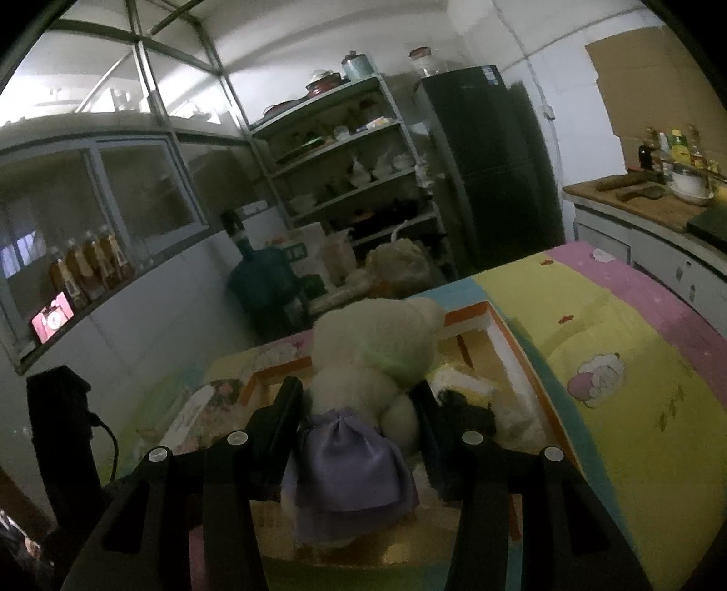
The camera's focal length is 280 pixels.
Between the cream plush toy at 377,350 and the surface at 541,426, the distance is 131 mm.
The estimated depth of the cream plush toy at 377,350 from the camera is 102 mm.
Measured point to point, the surface at 380,232 and the surface at 220,335 are 1271 mm apart.
Looking through the camera, the surface at 401,446 is about 85 mm away.
